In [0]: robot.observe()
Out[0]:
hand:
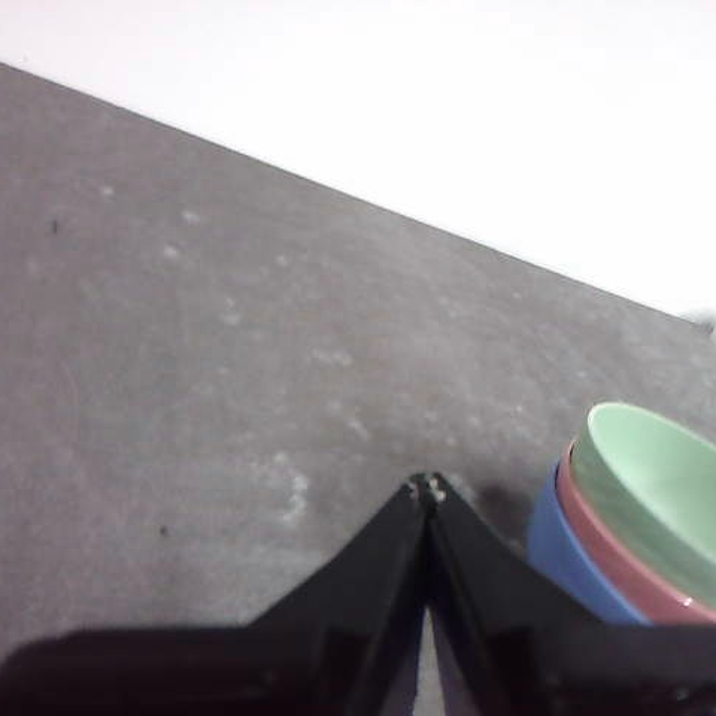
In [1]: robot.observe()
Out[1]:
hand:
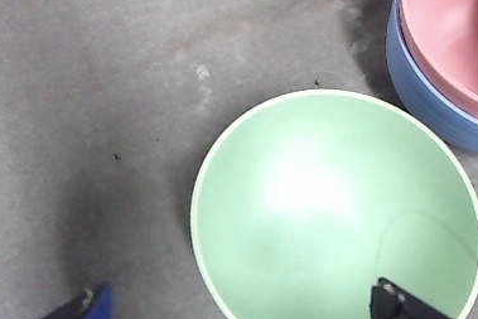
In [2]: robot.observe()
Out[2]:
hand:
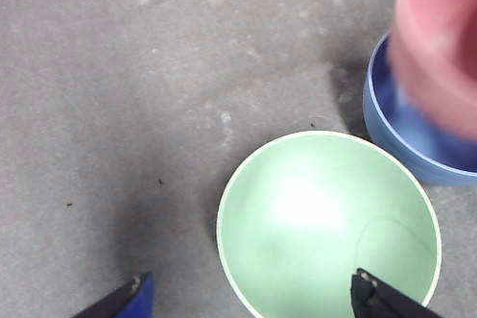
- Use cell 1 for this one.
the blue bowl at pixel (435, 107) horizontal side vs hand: right
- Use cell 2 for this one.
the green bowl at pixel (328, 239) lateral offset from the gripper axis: right 0.061 metres
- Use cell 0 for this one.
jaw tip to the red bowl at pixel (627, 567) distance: 0.212 metres
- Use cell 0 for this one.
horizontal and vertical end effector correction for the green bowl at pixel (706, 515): right 0.175 metres; down 0.168 metres
